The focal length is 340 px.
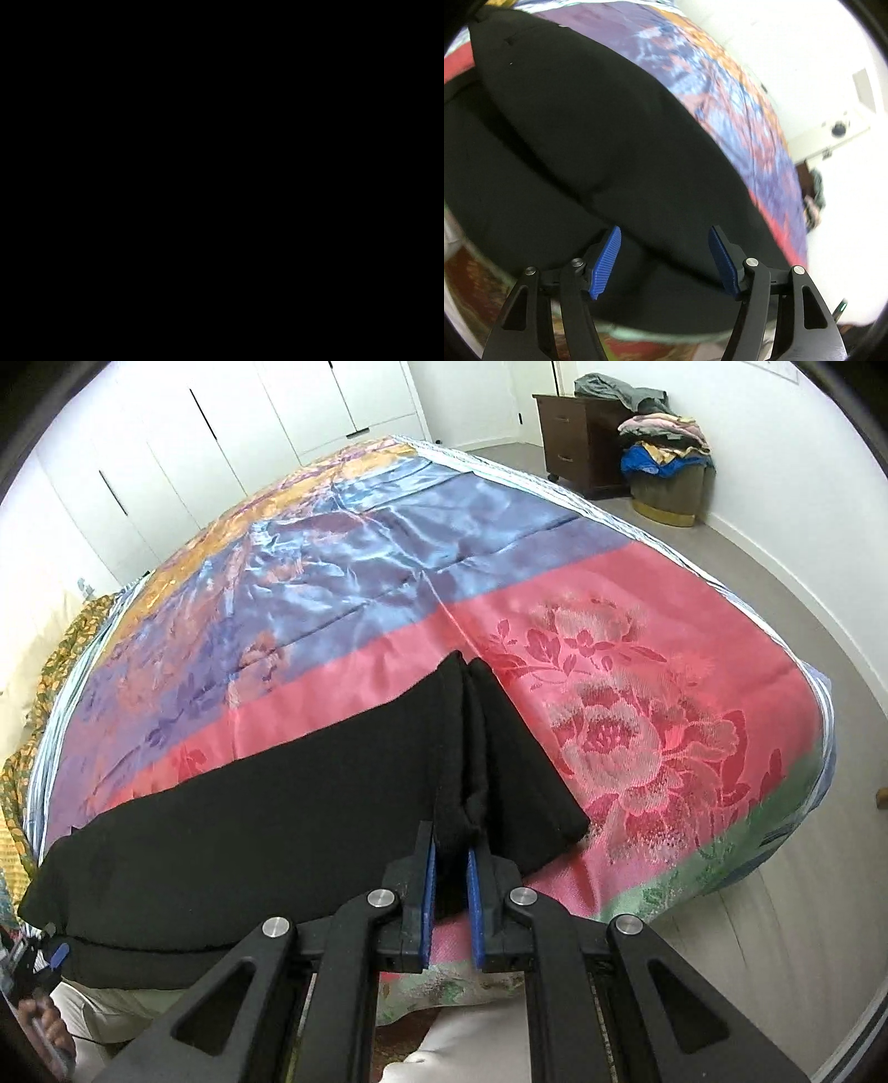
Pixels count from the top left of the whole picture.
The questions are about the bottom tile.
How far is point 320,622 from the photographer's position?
0.969 ft

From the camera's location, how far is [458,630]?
234 millimetres

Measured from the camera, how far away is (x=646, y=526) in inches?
39.40

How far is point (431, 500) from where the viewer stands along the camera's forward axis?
380mm

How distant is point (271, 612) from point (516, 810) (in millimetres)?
366

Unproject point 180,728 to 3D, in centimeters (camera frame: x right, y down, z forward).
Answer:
(-31.3, -1.4, 29.9)

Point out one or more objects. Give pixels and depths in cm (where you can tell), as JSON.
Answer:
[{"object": "black pants", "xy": [265, 822], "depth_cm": 19.2}, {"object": "bed", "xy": [639, 649]}]

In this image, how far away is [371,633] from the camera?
0.263 m

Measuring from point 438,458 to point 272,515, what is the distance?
17.16 inches

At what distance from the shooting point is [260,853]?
18.2 cm

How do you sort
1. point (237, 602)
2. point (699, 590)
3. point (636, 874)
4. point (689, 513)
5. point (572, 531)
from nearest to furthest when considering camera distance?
point (636, 874) < point (699, 590) < point (572, 531) < point (237, 602) < point (689, 513)

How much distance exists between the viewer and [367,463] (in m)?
0.678

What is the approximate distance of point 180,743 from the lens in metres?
0.283

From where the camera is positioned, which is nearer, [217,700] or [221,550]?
[217,700]

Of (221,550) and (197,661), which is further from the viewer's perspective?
(221,550)

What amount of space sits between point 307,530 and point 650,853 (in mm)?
621

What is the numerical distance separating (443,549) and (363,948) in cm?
33.3

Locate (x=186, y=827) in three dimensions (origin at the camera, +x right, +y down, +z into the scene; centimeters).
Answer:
(-21.2, 7.1, 20.5)
